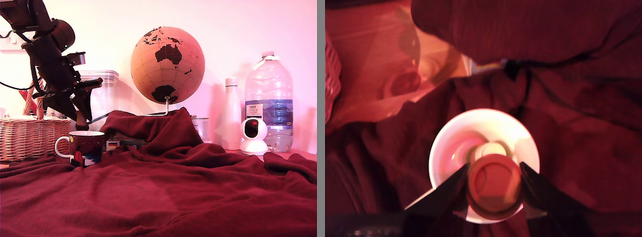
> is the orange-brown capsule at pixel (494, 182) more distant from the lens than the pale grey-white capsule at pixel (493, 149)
No
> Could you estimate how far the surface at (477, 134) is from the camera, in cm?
20.0 centimetres
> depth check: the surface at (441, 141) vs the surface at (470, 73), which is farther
The surface at (470, 73)
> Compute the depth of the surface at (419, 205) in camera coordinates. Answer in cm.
8.3 centimetres
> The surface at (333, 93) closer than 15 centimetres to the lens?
No
